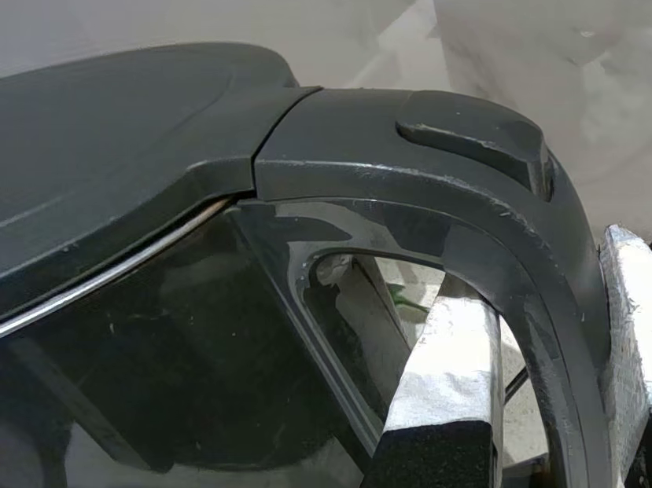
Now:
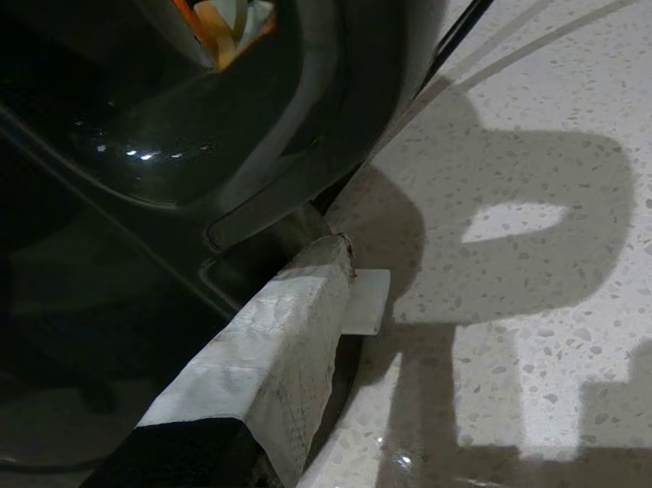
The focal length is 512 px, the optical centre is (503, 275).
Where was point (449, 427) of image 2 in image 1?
out of view
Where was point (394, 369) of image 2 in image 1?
out of view
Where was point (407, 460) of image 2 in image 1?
out of view
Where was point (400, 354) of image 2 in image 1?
out of view
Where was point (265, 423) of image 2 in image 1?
on the gripper
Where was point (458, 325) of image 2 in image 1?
out of view
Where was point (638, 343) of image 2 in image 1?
out of view
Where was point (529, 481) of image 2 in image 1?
out of view
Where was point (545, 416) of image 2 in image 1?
out of view
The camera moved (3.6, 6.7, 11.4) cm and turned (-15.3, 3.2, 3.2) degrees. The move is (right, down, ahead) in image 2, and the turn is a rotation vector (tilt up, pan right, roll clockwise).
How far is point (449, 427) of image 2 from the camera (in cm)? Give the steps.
Match in image 1: out of view, so can't triangulate
Estimated depth ≈ 15.1 cm
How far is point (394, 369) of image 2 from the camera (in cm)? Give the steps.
Match in image 1: out of view, so can't triangulate
Estimated depth ≈ 16.3 cm
